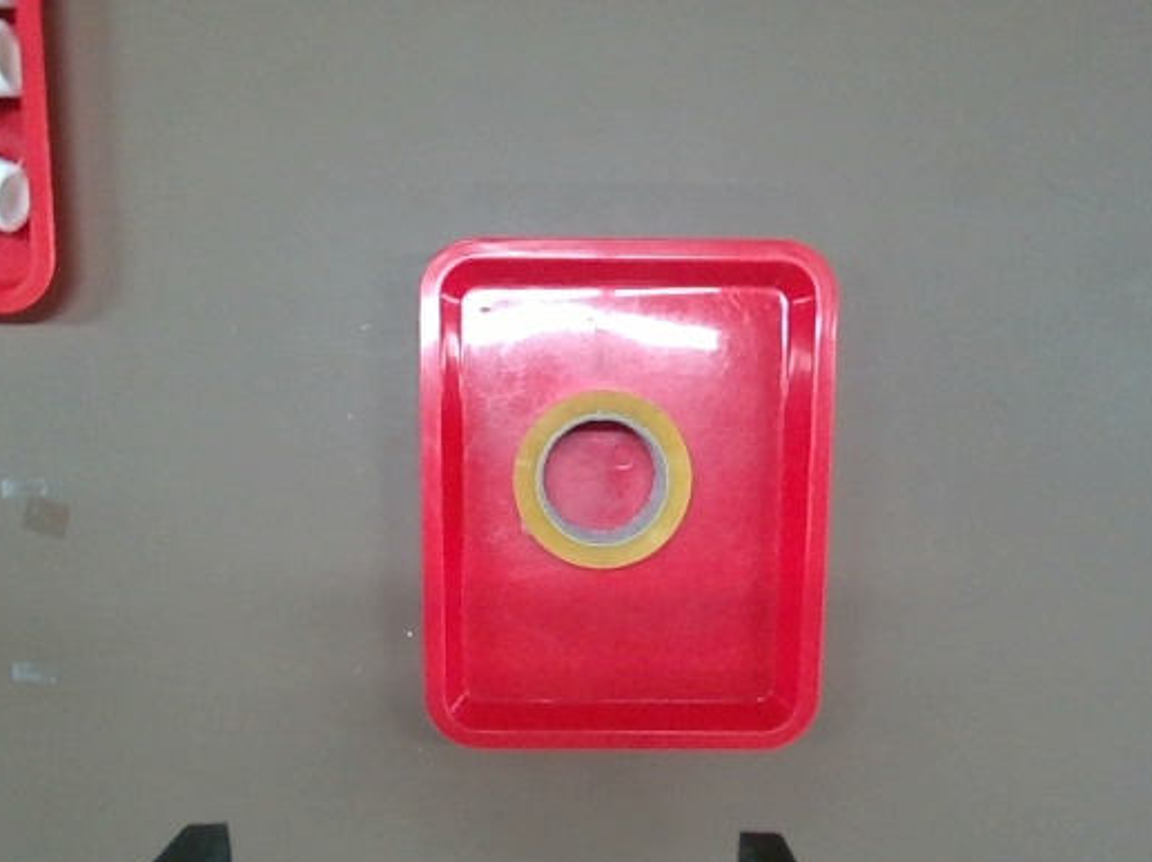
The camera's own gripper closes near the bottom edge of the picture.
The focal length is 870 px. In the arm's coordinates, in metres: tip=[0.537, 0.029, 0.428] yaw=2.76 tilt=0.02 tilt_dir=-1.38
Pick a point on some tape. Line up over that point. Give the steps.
Tape: pixel (604, 544)
Going straight down, the gripper lands at: (534, 564)
Error right in the image ~ 0.047 m
Error up in the image ~ 0.015 m
Image right, in the arm's axes = (cos(yaw), sin(yaw)) = (cos(2.76), sin(2.76)) = (-0.928, 0.372)
Image up, in the arm's axes = (-sin(yaw), cos(yaw)) = (-0.372, -0.928)
Move = error right * image right + error up * image up = 0.047 * (-0.928, 0.372) + 0.015 * (-0.372, -0.928) = (-0.049, 0.004) m
New position = tip + move = (0.537, 0.029) + (-0.049, 0.004) = (0.488, 0.033) m
Length of the move = sqrt((-0.049)**2 + 0.004**2) = 0.049 m
Lined up before the move (within 0.02 m)? 0.049 >= 0.02, so no
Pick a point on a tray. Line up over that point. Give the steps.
Tray: pixel (477, 644)
Going straight down, the gripper lands at: (534, 564)
Error right in the image ~ -0.040 m
Error up in the image ~ -0.055 m
Image right, in the arm's axes = (cos(yaw), sin(yaw)) = (cos(2.76), sin(2.76)) = (-0.928, 0.372)
Image up, in the arm's axes = (-sin(yaw), cos(yaw)) = (-0.372, -0.928)
Move = error right * image right + error up * image up = -0.040 * (-0.928, 0.372) + (-0.055) * (-0.372, -0.928) = (0.058, 0.036) m
New position = tip + move = (0.537, 0.029) + (0.058, 0.036) = (0.595, 0.065) m
Length of the move = sqrt(0.058**2 + 0.036**2) = 0.068 m
Lined up before the move (within 0.02 m)? 0.068 >= 0.02, so no
